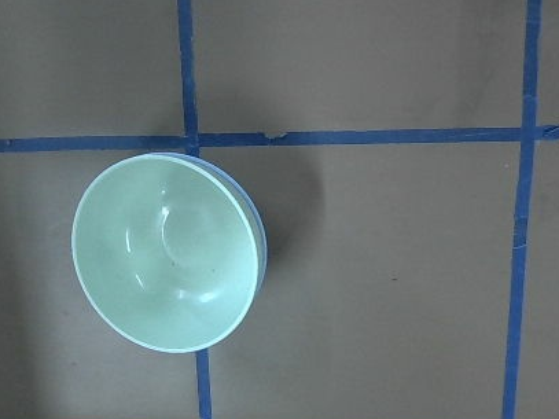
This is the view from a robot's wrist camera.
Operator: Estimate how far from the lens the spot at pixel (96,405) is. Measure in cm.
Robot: 53.2
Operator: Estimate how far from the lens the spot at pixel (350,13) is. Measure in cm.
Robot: 45.2
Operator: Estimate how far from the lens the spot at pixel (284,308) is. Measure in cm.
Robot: 50.1
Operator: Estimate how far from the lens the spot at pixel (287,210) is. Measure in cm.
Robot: 48.5
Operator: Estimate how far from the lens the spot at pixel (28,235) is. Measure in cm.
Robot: 50.8
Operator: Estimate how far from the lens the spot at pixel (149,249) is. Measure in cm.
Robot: 48.6
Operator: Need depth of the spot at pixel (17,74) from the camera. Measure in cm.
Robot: 48.2
